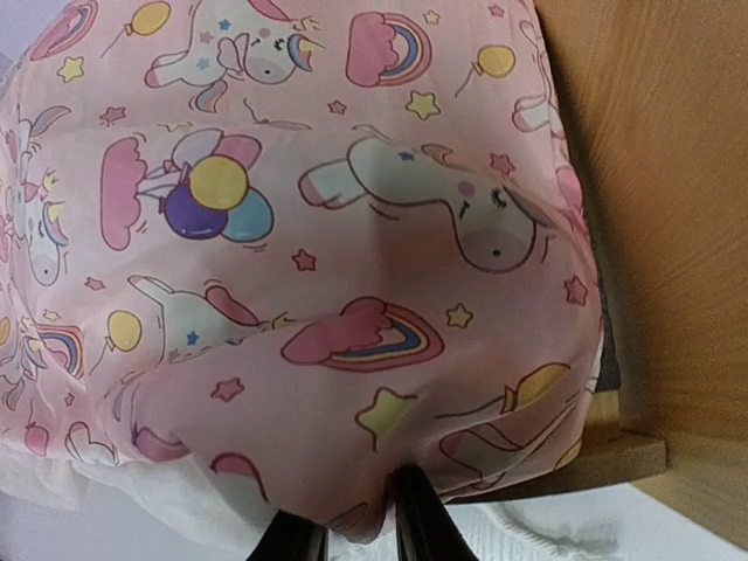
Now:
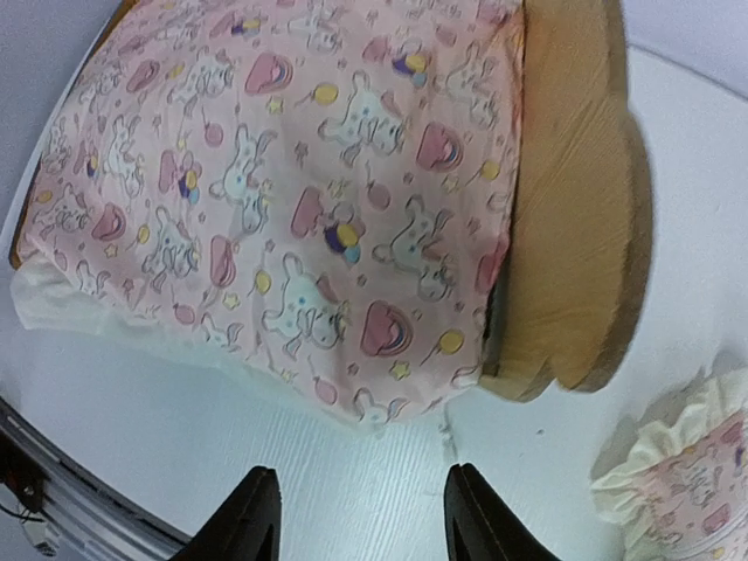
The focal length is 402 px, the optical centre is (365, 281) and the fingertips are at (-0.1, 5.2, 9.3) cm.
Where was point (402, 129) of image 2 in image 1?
[298, 37]
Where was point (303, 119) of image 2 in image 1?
[117, 68]
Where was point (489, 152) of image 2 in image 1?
[482, 32]
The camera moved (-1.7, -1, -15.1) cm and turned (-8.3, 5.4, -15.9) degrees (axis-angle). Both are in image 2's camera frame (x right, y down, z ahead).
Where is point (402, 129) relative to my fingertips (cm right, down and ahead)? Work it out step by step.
Match in image 1: (298, 37)
Lens distortion: too large to triangulate
Estimated depth ≈ 24.8 cm
Right of the camera ≈ 2.4 cm
Down from the camera ≈ -9.9 cm
Offset = (right, down, depth) - fingertips = (2.4, -9.9, 24.8) - (-0.1, 5.2, 9.3) = (2.5, -15.1, 15.5) cm
Would closing now pinch that exact spot? no
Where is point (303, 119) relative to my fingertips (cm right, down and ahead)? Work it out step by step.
Match in image 1: (117, 68)
Lens distortion: too large to triangulate
Estimated depth ≈ 23.3 cm
Right of the camera ≈ -3.8 cm
Down from the camera ≈ -10.0 cm
Offset = (right, down, depth) - fingertips = (-3.8, -10.0, 23.3) - (-0.1, 5.2, 9.3) = (-3.7, -15.2, 14.0) cm
Would closing now pinch that exact spot? no
